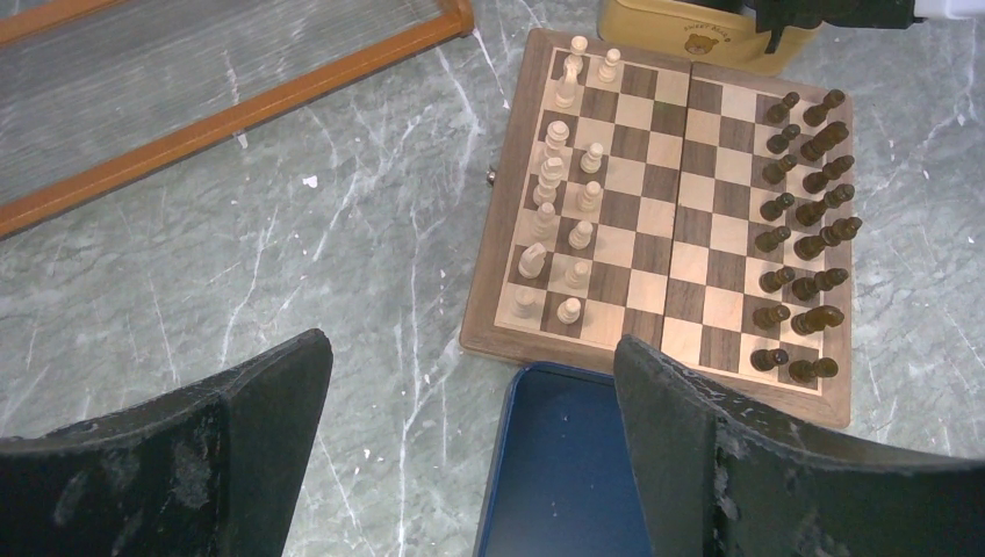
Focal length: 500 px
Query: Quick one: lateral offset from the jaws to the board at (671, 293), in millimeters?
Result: 140 millimeters right
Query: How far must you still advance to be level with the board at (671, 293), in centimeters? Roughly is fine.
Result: 15 centimeters
